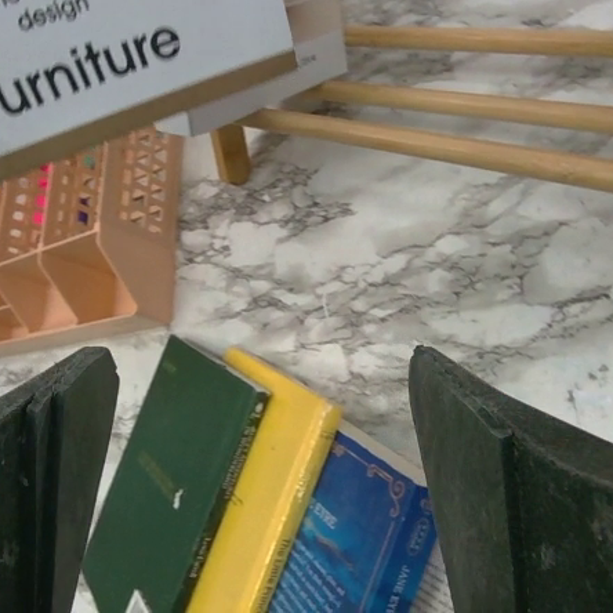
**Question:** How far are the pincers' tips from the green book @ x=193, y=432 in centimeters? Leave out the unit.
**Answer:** 31.0

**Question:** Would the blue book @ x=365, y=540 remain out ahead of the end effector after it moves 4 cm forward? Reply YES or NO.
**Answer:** NO

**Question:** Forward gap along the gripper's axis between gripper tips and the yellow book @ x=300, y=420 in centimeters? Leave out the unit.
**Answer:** 9.3

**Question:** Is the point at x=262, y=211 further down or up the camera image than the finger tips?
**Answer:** up

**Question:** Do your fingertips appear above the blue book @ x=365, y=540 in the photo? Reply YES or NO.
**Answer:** YES

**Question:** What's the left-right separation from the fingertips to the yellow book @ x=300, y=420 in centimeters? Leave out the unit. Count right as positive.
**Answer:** 1.7

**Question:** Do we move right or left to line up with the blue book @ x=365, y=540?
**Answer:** right

